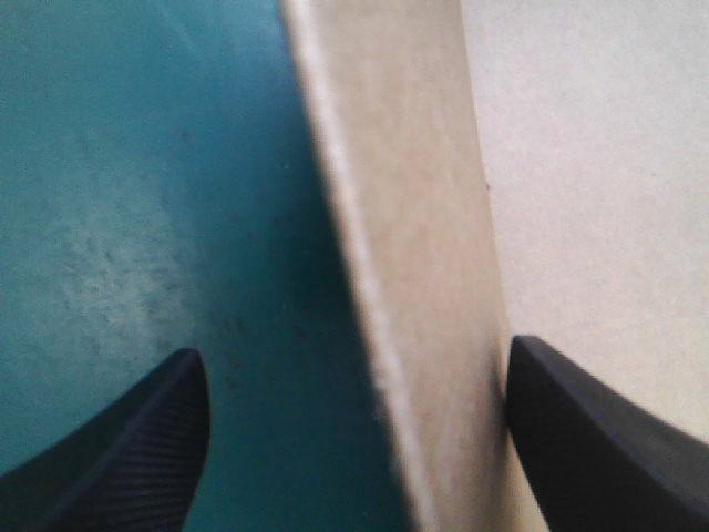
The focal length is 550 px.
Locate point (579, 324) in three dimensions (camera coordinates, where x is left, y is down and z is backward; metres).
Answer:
(-0.071, 0.027, -0.171)

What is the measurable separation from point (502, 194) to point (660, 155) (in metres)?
0.046

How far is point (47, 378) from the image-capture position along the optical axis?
16.5 centimetres

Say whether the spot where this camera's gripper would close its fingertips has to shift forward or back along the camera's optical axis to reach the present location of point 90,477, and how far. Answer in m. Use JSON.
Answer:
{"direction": "back", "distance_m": 0.048}

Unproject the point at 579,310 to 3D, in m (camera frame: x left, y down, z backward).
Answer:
(-0.071, 0.022, -0.170)

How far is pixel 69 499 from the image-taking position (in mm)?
66

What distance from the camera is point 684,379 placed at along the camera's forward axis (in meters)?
0.176

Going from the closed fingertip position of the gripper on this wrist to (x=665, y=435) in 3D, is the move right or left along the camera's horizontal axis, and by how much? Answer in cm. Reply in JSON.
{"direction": "right", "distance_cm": 4.3}

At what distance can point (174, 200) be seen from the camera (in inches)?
5.91

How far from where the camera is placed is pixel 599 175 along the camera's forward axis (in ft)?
0.526

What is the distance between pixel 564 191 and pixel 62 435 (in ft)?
0.562

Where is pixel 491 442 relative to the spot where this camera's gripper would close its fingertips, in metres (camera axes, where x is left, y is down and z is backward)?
(-0.027, 0.010, 0.008)

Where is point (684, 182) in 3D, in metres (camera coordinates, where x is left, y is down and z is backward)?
(-0.097, -0.016, -0.161)

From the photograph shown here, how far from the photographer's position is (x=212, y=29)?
5.59 inches

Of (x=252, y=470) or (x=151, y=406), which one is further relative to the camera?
(x=252, y=470)

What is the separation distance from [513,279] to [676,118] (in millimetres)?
64

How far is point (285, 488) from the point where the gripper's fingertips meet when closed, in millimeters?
71

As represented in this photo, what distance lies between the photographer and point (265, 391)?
0.164 metres

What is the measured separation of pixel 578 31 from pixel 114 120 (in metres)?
0.127

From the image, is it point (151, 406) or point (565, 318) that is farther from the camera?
point (565, 318)

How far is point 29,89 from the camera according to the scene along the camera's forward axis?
146mm

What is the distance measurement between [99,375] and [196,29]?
0.104 metres

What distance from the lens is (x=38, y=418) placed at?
0.171 meters

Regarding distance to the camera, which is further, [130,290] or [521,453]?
[130,290]
